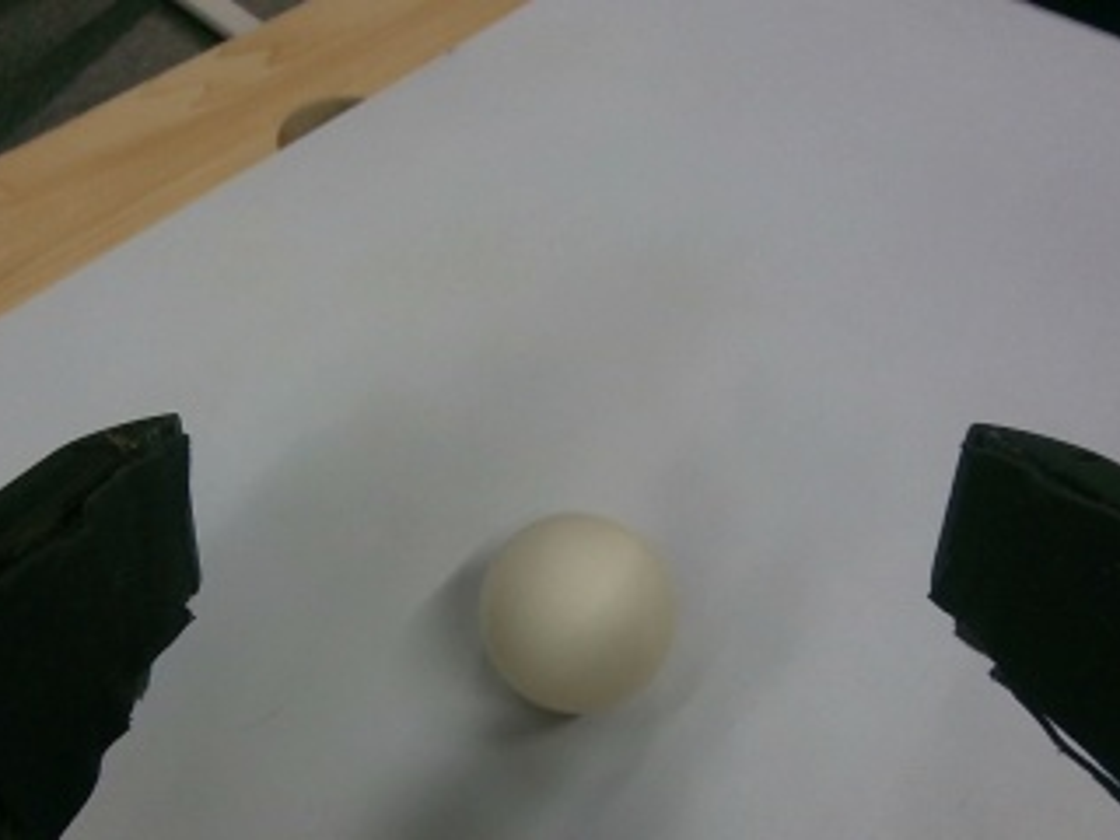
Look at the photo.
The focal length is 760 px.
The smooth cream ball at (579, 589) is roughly 3.8 centimeters across.
